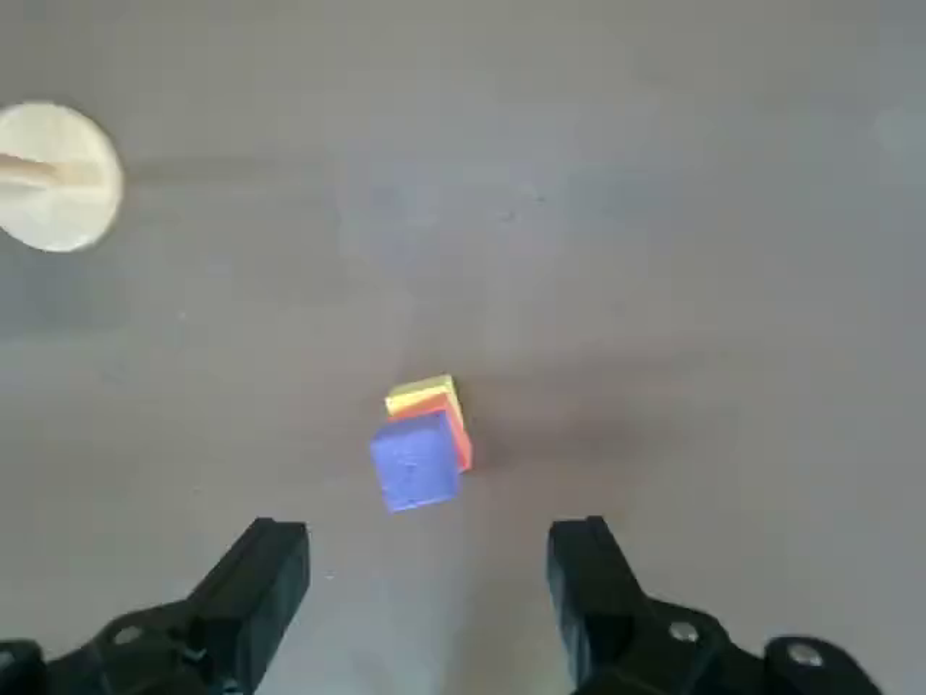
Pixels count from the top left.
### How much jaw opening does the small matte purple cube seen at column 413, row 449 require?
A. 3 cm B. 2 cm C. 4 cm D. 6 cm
D.

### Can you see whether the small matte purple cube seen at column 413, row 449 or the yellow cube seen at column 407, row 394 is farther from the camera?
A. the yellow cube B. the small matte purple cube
A.

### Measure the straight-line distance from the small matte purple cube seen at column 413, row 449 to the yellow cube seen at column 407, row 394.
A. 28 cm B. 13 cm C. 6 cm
B.

